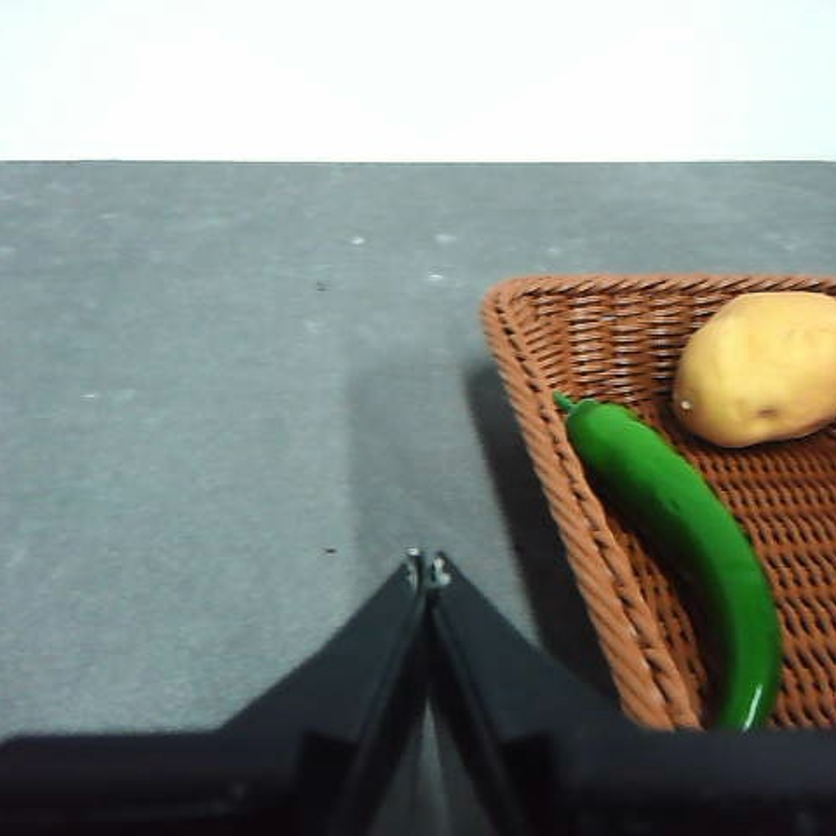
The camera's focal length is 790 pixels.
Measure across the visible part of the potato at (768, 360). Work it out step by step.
Actual size ~ 6.5 cm
Edge pixels: (765, 292), (772, 439)
Size in the image = sqrt((772 - 765)**2 + (439 - 292)**2) = 147 px
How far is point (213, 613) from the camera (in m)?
0.268
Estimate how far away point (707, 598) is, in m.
0.258
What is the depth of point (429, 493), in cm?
32.7
